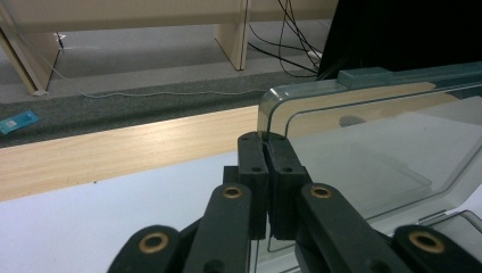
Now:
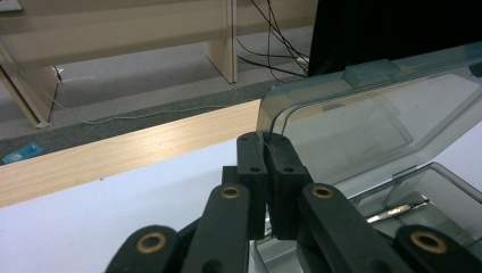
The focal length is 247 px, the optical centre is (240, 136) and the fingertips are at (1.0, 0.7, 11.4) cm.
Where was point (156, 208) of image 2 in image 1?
[153, 220]
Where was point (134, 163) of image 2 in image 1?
[133, 163]
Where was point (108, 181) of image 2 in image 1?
[102, 185]
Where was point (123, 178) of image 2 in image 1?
[119, 182]
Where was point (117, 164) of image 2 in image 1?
[114, 162]
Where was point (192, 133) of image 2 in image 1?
[198, 135]
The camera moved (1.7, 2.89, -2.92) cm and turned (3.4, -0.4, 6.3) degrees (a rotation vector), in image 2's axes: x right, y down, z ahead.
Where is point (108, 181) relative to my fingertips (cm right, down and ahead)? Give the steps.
Same point in image 1: (102, 185)
Lens distortion: small
With the camera's turn undone = (102, 185) rotated by (-3.4, 0.4, -6.3) degrees = (109, 215)
Disparity in y = 215 - 181 = 34 px
Pixels from centre = 215 - 136 = 79 px
Depth = (focal length * move down - pixels from centre * move ahead) / disparity = (247 * 2.89 - 79 * (-2.92)) / 34 = (713.83 - (-230.68)) / 34 = 944.51 / 34 = 27.8 cm
Right of the camera = (x - centre x) * depth / focal length = (108 - 240) * 27.8 / 247 = -14.9 cm
Down from the camera = (y - centre y) * depth / focal length = (181 - 136) * 27.8 / 247 = 5.1 cm
Offset = (right, down, depth) - fingertips = (-14.9, 5.1, 27.8) - (1.0, 0.7, 11.4) = (-15.9, 4.4, 16.4) cm
Between the fingers? no
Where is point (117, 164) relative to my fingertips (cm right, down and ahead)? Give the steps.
Same point in image 1: (114, 162)
Lens distortion: small
With the camera's turn undone = (114, 162) rotated by (-3.4, 0.4, -6.3) degrees = (119, 191)
Disparity in y = 191 - 164 = 27 px
Pixels from centre = 191 - 136 = 55 px
Depth = (focal length * move down - pixels from centre * move ahead) / disparity = (247 * 2.89 - 55 * (-2.92)) / 27 = (713.83 - (-160.6)) / 27 = 874.43 / 27 = 32.4 cm
Right of the camera ~ -16.3 cm
Down from the camera ~ 3.6 cm
Offset = (right, down, depth) - fingertips = (-16.3, 3.6, 32.4) - (1.0, 0.7, 11.4) = (-17.3, 2.9, 21.0) cm
Between the fingers? no
